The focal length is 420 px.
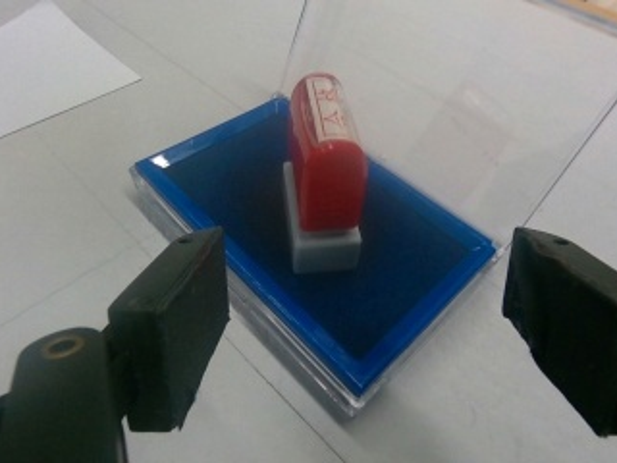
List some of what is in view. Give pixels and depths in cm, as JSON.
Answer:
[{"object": "red stamp", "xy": [326, 163], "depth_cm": 12.9}]

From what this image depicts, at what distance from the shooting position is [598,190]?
0.21 metres

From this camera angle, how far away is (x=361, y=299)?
14.7 cm

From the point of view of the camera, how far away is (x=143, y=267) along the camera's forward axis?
17.1 centimetres

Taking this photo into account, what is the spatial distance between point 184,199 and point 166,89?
108 mm

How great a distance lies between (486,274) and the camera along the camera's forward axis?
0.17 metres

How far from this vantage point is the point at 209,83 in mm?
255

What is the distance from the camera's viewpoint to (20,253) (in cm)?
17.3

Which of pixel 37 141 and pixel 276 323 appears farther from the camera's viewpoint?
pixel 37 141

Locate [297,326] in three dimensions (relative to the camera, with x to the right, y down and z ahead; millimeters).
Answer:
(-3, 32, 140)

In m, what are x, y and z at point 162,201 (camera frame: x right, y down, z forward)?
(-0.060, -0.012, 0.176)

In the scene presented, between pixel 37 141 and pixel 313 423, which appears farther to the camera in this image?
pixel 37 141

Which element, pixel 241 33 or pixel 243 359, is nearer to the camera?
pixel 243 359

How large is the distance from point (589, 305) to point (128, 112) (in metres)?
0.23

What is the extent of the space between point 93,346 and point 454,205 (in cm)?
17.2

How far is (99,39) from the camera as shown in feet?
0.93

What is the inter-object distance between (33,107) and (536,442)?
0.918 ft

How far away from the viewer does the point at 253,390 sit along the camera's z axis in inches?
5.62
